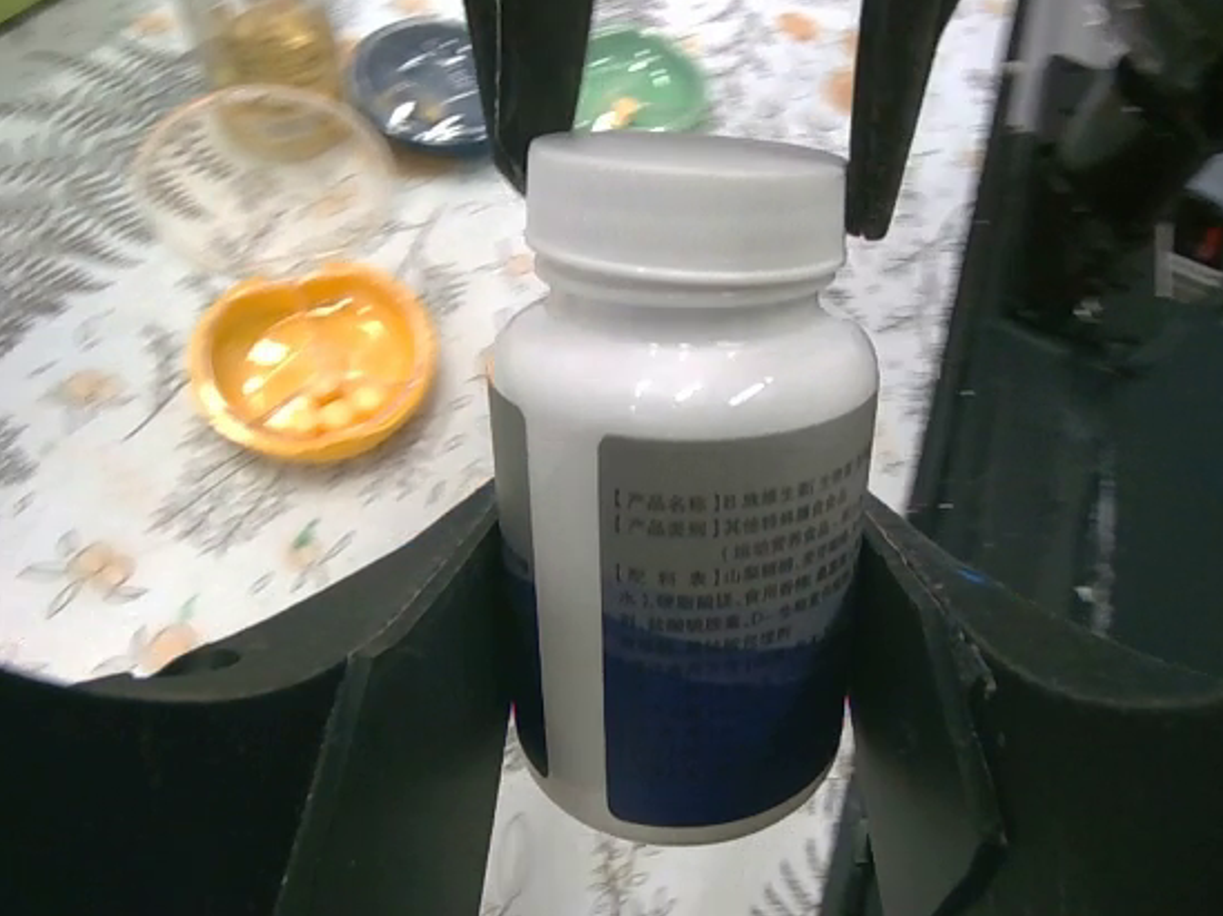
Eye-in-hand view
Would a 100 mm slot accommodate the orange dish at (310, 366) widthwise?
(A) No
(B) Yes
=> (B) Yes
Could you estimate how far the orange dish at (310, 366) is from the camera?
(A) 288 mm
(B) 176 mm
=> (A) 288 mm
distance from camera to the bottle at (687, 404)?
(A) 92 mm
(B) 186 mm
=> (A) 92 mm
